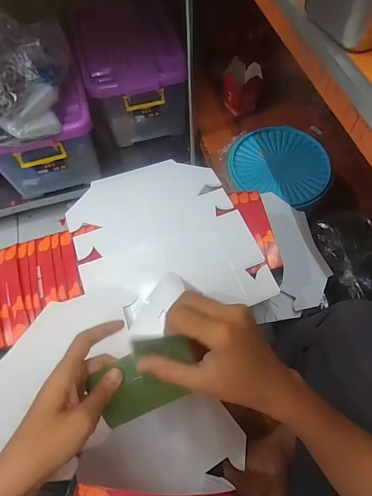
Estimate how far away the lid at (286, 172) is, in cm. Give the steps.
Endpoints: (227, 167), (331, 167)
True span ≈ 25.9 cm
Apparent span = 331 - 227 = 104 px
Focal length ≈ 320 px
Distance from the camera = focal length × true span / apparent span = 320 × 25.9 / 104 = 79.7 cm
